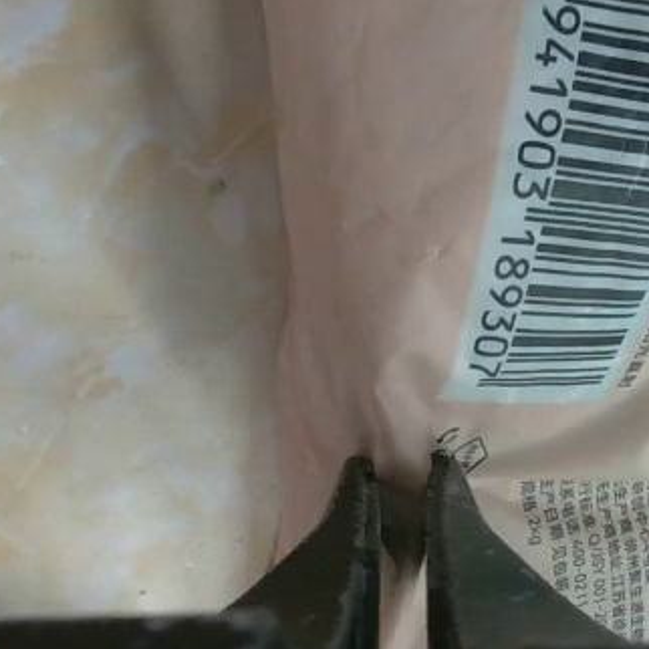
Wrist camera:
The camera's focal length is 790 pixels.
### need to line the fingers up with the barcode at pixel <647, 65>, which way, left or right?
Right.

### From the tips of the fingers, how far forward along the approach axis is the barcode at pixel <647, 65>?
2.5cm.

